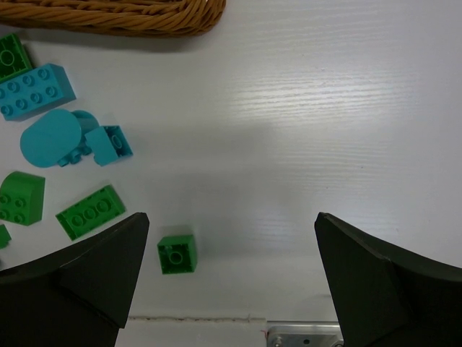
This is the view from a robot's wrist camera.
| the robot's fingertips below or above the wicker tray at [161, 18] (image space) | below |
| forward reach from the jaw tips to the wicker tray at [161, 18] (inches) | 5.0 |
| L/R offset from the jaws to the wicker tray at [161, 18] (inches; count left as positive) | 1.9 |
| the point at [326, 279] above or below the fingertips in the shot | below |
